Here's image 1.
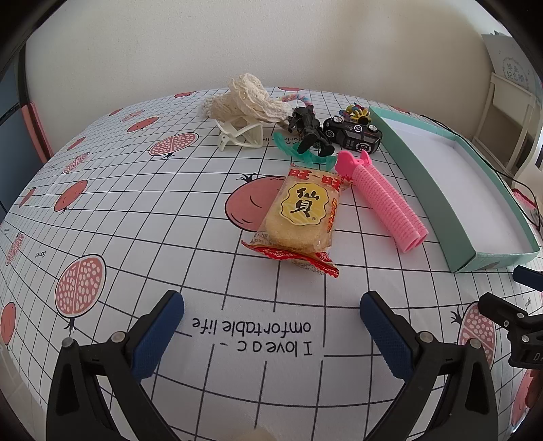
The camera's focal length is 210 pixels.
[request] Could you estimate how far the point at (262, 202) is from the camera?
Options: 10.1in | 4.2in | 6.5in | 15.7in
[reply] 6.5in
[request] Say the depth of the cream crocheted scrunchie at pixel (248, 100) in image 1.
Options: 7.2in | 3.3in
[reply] 7.2in
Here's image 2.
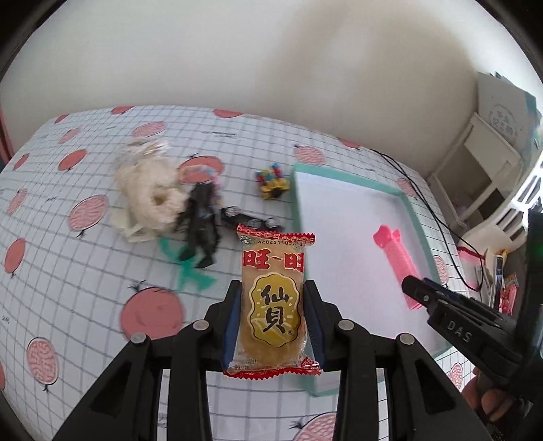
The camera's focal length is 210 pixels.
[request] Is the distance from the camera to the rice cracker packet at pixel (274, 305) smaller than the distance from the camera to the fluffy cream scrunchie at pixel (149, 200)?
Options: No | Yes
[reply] Yes
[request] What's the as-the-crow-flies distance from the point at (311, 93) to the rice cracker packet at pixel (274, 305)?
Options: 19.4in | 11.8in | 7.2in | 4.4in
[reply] 19.4in
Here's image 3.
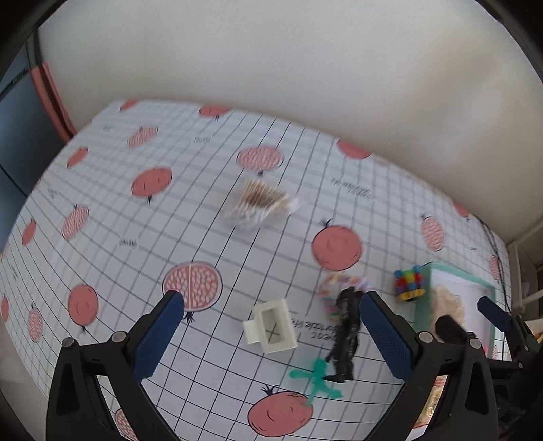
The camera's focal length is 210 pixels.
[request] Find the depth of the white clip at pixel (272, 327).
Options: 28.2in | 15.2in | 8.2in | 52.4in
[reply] 8.2in
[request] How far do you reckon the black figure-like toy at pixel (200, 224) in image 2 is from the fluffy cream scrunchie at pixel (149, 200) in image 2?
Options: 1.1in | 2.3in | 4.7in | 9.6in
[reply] 2.3in
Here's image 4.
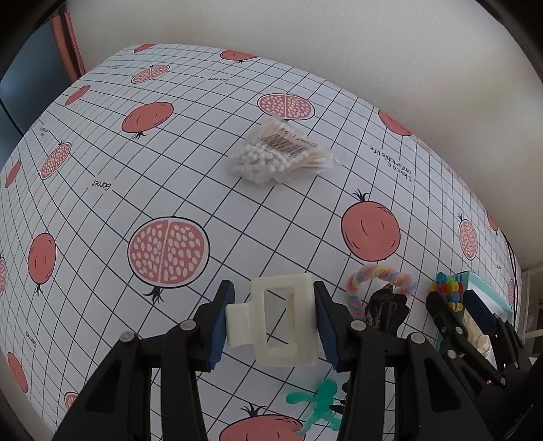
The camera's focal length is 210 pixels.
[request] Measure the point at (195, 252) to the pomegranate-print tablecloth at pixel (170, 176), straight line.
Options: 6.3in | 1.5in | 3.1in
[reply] 3.1in
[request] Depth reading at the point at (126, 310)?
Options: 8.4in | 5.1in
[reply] 5.1in
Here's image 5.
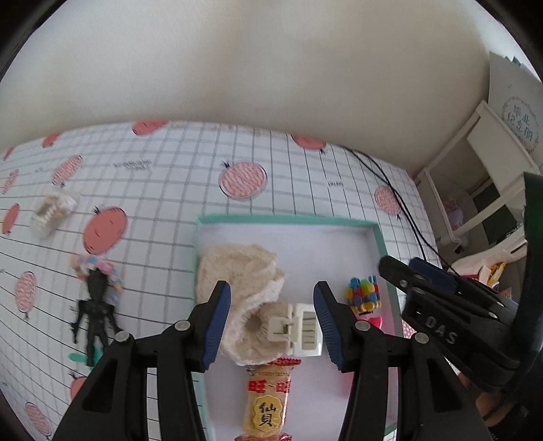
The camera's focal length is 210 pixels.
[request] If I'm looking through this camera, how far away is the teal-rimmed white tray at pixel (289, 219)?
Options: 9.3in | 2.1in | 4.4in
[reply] 9.3in
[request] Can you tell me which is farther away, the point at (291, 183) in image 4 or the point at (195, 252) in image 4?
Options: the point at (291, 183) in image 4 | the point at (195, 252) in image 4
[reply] the point at (291, 183) in image 4
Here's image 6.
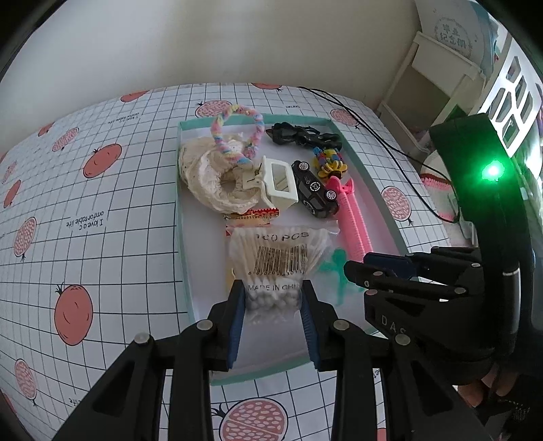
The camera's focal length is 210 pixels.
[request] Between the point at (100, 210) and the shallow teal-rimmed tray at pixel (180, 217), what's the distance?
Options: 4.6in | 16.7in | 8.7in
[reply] 4.6in
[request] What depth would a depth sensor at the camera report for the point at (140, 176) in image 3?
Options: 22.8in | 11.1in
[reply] 11.1in
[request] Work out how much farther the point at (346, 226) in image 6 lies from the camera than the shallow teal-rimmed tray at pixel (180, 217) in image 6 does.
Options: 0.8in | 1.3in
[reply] 1.3in
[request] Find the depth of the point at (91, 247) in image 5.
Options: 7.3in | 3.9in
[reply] 7.3in
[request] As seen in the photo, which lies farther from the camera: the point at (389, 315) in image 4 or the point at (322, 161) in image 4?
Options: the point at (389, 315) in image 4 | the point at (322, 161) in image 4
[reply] the point at (322, 161) in image 4
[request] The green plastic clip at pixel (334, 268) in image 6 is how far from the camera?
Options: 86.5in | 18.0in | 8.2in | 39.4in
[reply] 8.2in
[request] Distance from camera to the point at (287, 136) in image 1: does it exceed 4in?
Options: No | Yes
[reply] Yes
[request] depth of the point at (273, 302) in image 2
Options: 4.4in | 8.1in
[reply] 4.4in
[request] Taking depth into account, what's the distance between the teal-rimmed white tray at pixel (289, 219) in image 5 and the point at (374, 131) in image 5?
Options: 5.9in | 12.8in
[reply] 12.8in
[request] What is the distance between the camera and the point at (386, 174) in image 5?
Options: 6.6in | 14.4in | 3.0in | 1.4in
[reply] 14.4in
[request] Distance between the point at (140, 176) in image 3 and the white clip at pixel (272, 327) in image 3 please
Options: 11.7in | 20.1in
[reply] 11.7in
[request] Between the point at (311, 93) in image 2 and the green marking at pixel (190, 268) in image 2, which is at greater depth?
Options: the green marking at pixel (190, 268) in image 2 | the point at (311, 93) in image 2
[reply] the point at (311, 93) in image 2
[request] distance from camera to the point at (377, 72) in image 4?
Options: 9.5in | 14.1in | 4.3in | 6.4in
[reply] 9.5in
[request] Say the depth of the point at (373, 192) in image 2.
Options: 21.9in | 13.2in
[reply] 13.2in
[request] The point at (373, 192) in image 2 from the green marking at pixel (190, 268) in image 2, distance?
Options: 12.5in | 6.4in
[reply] 12.5in
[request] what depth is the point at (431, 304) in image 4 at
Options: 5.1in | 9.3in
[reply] 5.1in
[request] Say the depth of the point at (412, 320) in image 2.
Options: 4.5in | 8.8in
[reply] 8.8in
